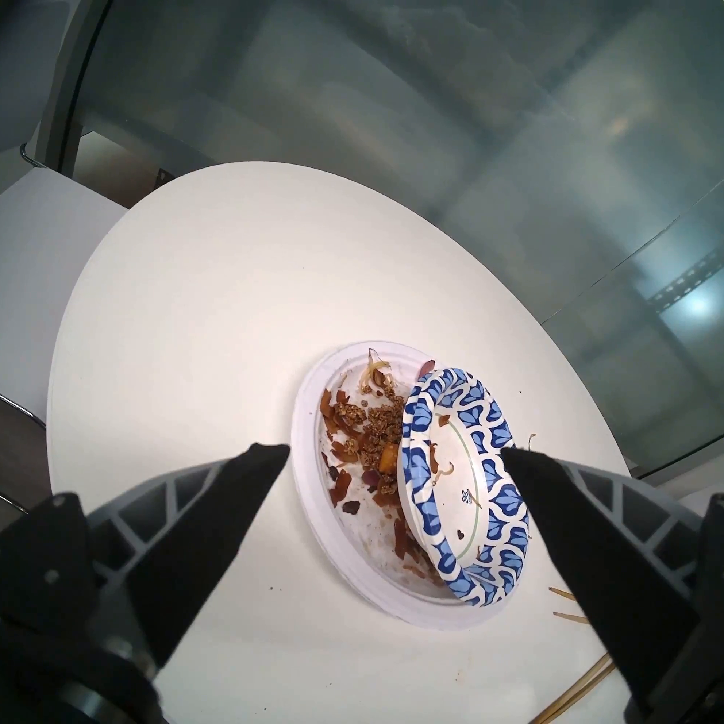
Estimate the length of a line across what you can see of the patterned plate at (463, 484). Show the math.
True size ≈ 16.8 cm
Edge pixels: (433, 369), (486, 606)
Size in pixels = √((486 - 433)² + (606 - 369)²) = 243 px
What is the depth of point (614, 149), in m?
0.723
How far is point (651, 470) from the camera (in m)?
1.708
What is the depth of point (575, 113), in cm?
68.4
